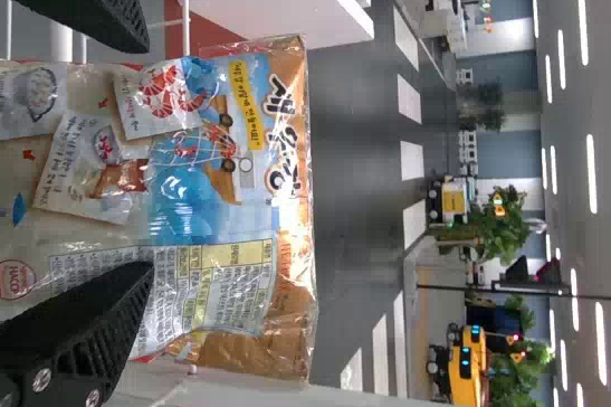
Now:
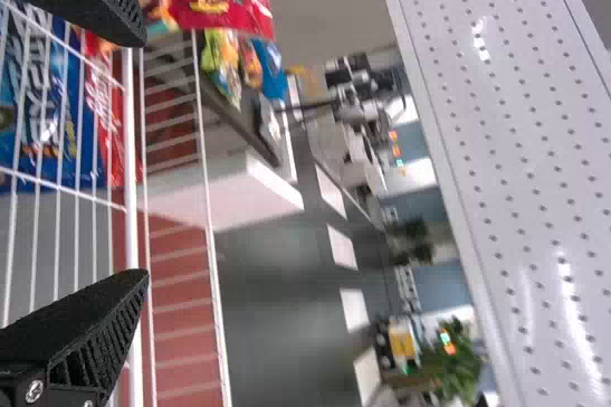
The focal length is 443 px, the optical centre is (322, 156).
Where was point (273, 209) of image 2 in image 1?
[340, 34]
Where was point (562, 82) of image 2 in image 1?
out of view
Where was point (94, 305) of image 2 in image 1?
on the gripper
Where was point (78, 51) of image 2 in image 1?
out of view
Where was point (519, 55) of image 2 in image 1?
out of view
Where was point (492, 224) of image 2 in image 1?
out of view
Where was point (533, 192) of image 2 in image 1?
out of view
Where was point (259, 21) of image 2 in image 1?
out of view
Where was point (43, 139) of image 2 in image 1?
out of view
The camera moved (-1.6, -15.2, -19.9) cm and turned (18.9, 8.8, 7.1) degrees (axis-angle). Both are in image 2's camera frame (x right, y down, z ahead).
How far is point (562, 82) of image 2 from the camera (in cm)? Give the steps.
Match in image 1: out of view, so can't triangulate
Depth ≈ 43.2 cm
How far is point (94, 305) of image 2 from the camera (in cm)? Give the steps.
Match in image 1: it moves with the camera, so can't triangulate
Depth ≈ 12.8 cm
